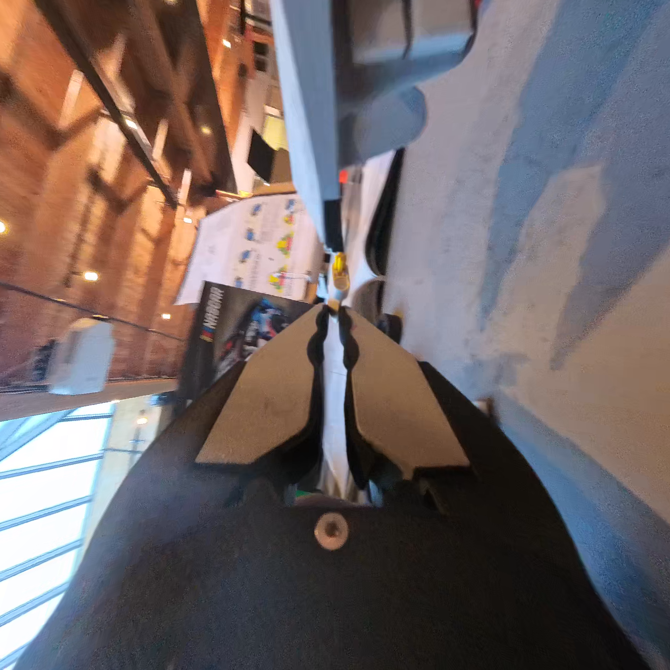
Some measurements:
Q: Please report the distance between the lens and the instruction sheet @ 254,246. Answer in cm. Answer in a sentence.
A: The instruction sheet @ 254,246 lies at roughly 68.7 centimetres from the camera.
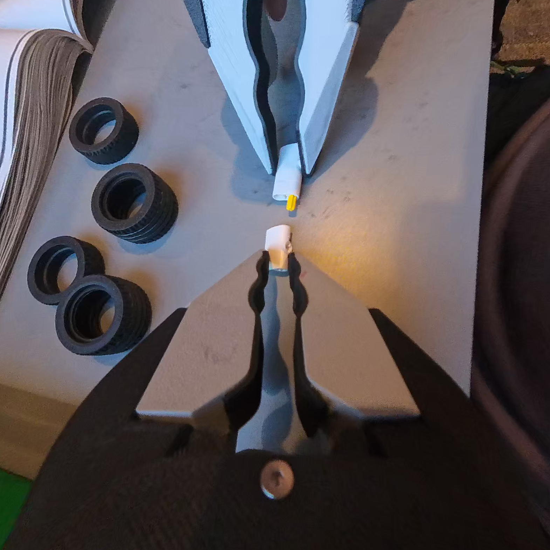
Q: Please report the distance between the lens and the grey tabletop @ 399,181. Answer in cm. Answer in a sentence.
A: The grey tabletop @ 399,181 lies at roughly 15.2 centimetres from the camera.
